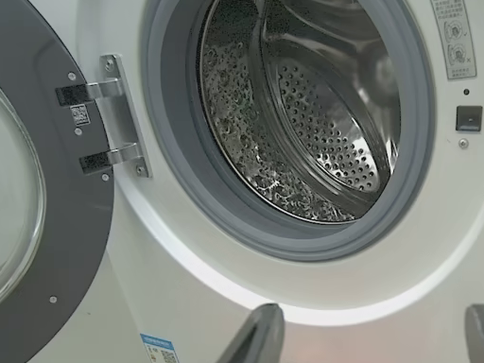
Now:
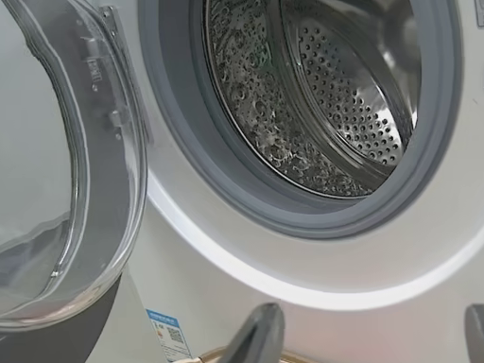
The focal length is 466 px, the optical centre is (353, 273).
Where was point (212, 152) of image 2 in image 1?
[207, 185]
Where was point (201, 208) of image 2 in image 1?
[197, 236]
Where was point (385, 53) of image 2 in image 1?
[359, 90]
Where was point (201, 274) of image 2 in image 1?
[197, 298]
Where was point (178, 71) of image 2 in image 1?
[176, 112]
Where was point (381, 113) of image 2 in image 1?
[357, 143]
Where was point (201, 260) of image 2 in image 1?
[197, 284]
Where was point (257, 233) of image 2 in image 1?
[251, 257]
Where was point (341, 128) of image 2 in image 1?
[320, 157]
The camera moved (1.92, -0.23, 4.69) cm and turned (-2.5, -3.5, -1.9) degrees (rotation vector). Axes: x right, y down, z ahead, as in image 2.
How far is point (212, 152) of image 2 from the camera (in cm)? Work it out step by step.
In image 1: (207, 185)
Lens distortion: small
Without the rotation = (207, 185) rotated by (2.5, 3.5, 1.9) degrees = (240, 161)
Parallax in x = 240 - 212 = 28 px
Pixels from centre = 240 - 353 = -113 px
Depth = (focal length × move right - pixels from centre × move ahead) / parallax = (466 × 1.92 - (-113) × 4.69) / 28 = (894.72 - (-529.97)) / 28 = 1424.69 / 28 = 50.9 cm
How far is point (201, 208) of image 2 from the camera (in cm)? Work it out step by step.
In image 1: (197, 236)
Lens distortion: small
Without the rotation = (197, 236) rotated by (2.5, 3.5, 1.9) degrees = (229, 212)
Parallax in x = 229 - 201 = 28 px
Pixels from centre = 229 - 353 = -124 px
Depth = (focal length × move right - pixels from centre × move ahead) / parallax = (466 × 1.92 - (-124) × 4.69) / 28 = (894.72 - (-581.56)) / 28 = 1476.28 / 28 = 52.7 cm
